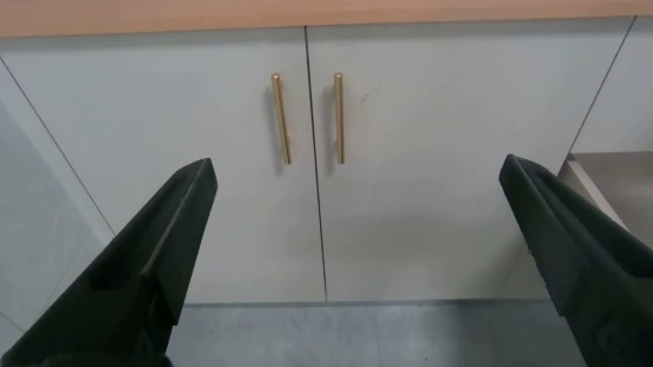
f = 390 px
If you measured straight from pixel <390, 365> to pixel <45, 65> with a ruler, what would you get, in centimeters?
About 91.0 cm.
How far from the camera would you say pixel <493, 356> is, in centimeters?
Approximately 94.2 cm.
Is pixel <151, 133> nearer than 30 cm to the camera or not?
no
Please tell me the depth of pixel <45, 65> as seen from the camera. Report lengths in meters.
0.506 m, roughly.
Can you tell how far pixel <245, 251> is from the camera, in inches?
About 31.3 in.
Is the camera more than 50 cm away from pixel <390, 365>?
yes
